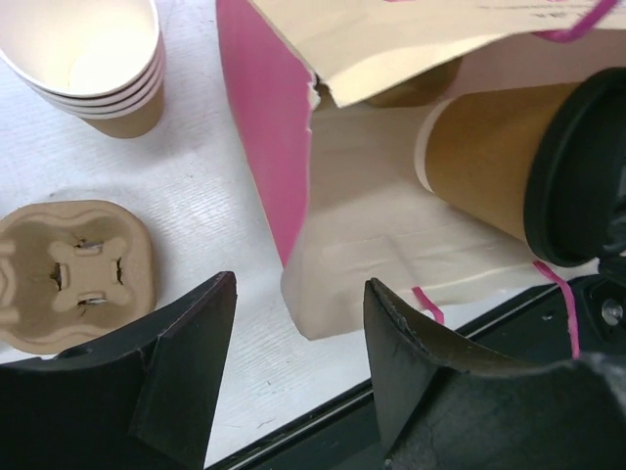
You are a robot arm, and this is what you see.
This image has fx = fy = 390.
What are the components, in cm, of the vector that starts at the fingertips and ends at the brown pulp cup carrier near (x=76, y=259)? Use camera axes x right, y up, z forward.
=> -18.2, 0.1, 15.4
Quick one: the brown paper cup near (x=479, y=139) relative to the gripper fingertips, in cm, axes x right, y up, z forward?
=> 8.5, 6.5, 3.3
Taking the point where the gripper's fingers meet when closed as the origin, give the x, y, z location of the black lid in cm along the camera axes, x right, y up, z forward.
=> 10.7, 3.1, -0.2
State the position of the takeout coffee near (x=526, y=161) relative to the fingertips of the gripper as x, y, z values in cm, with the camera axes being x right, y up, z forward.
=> 9.3, 4.9, 0.7
